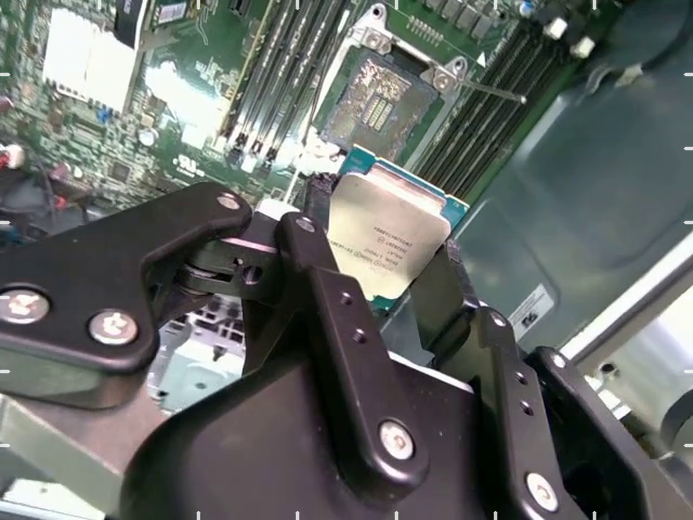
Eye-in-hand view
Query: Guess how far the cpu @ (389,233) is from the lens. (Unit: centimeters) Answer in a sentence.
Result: Measured from the camera, the cpu @ (389,233) is 14.6 cm away.
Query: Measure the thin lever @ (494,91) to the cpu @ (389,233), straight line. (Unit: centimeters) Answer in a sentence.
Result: From the thin lever @ (494,91) to the cpu @ (389,233) it is 15.7 cm.
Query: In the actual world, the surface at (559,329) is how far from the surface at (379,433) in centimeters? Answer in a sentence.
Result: The surface at (559,329) and the surface at (379,433) are 15.4 cm apart.
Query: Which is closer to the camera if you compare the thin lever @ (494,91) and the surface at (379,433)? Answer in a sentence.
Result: Of the thin lever @ (494,91) and the surface at (379,433), the lower depth value goes to the surface at (379,433).
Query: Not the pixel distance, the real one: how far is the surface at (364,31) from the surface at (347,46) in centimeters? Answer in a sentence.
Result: The distance of the surface at (364,31) from the surface at (347,46) is about 1.2 cm.
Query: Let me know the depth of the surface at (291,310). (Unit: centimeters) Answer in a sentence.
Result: The distance between the lens and the surface at (291,310) is 9.1 cm.
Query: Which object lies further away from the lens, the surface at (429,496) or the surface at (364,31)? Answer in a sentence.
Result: Of the pair the surface at (429,496) and the surface at (364,31), the one farther out is the surface at (364,31).
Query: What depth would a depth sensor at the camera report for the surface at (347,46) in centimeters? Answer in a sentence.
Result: Judging by eye, the surface at (347,46) is 24.2 cm from the camera.
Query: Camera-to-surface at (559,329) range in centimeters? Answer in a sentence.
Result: The distance from the camera to the surface at (559,329) is 18.7 cm.
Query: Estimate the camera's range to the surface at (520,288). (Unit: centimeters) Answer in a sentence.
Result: The camera sees the surface at (520,288) at a depth of 22.4 cm.
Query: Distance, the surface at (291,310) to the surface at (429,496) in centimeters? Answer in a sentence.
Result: A string stretched from the surface at (291,310) to the surface at (429,496) would measure 4.3 cm.
